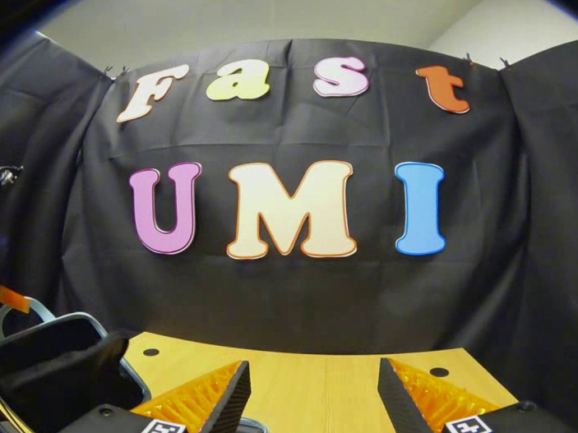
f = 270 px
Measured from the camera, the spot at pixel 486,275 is 68.6 cm away.
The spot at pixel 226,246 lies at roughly 77.4 cm from the camera.
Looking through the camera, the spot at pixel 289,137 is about 81.4 cm away.
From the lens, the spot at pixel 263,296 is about 75.7 cm away.
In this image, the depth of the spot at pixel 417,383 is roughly 9.1 cm.
